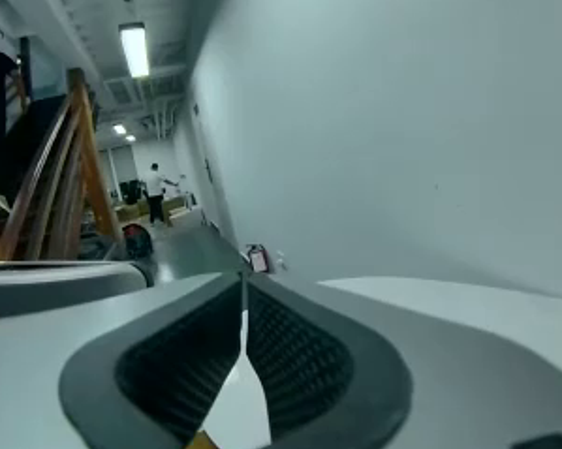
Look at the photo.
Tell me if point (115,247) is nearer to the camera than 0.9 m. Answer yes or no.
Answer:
no
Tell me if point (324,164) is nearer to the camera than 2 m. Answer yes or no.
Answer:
yes
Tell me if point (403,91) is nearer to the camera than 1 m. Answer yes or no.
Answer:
yes
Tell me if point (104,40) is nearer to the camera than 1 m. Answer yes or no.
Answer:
no
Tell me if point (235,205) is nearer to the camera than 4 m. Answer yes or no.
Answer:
yes
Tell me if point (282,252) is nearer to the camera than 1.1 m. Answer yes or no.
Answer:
no
